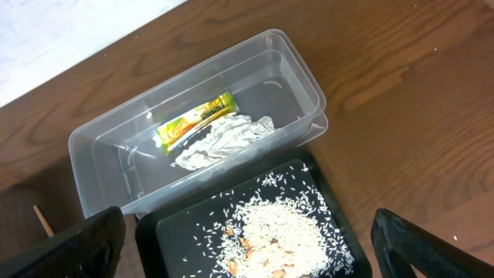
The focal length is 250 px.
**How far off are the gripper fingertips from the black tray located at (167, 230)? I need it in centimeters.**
It's 32.2 centimetres.

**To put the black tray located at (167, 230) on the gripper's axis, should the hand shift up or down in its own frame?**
It's down in the gripper's frame.

